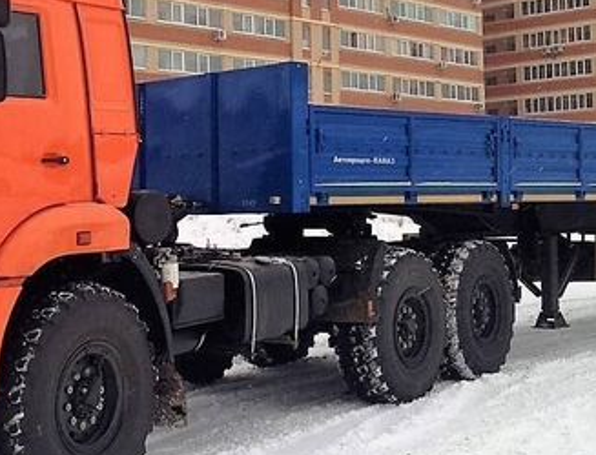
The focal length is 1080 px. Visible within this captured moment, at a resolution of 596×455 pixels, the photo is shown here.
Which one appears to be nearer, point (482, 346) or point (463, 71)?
point (482, 346)

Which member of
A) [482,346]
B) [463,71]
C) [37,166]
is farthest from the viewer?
[463,71]

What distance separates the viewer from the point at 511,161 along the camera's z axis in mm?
10282

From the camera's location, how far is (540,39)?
262 feet

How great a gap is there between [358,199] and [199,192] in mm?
1279

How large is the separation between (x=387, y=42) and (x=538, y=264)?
55230mm

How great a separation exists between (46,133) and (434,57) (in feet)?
213

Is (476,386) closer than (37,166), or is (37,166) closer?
(37,166)

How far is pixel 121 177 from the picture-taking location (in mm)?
6534

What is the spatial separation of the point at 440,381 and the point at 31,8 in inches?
218

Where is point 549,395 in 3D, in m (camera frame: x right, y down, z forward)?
(2.05, 1.37, 9.02)

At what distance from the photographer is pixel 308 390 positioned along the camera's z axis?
31.9 ft

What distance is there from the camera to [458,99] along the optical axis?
234ft

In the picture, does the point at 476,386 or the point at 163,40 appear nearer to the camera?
the point at 476,386

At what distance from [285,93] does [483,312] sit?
3250mm

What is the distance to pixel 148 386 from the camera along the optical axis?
6.49 metres

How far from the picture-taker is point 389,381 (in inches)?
349

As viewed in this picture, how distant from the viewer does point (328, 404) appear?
29.6 feet

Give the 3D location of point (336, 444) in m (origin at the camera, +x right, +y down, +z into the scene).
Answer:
(0.26, 1.48, 7.49)

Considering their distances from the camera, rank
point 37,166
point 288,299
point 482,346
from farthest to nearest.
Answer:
1. point 482,346
2. point 288,299
3. point 37,166

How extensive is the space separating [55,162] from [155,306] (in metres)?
1.25

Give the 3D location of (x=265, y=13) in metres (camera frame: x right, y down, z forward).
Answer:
(-1.77, -11.58, 57.73)

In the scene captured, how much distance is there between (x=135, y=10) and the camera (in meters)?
50.0
